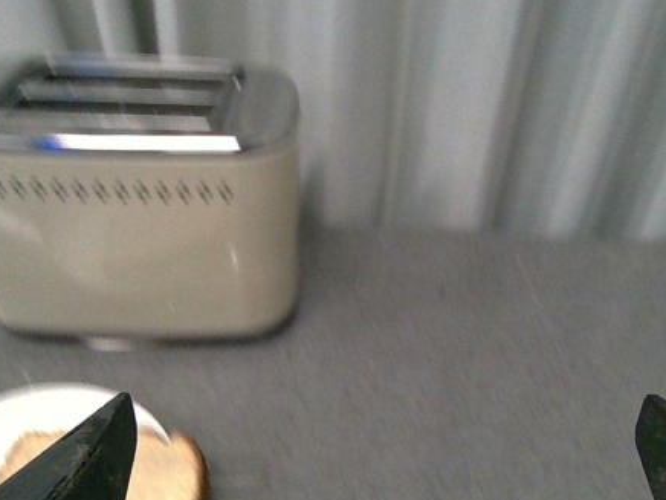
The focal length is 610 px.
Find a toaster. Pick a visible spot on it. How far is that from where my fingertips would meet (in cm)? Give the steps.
Where the fingertips would meet: at (372, 410), depth ~ 10.0 cm
Toaster: at (121, 193), depth ~ 39.0 cm
Ahead = object depth - fingertip depth = 39.0 - 10.0 = 29.0 cm
Right of the fingertips ~ -13.8 cm
Down from the fingertips ~ -7.4 cm
Total distance = sqrt(ahead**2 + right**2 + down**2) = sqrt(29.0**2 + (-13.8)**2 + (-7.4)**2) = 33.0 cm
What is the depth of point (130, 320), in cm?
45.7
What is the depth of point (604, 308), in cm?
54.9
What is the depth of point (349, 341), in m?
0.498
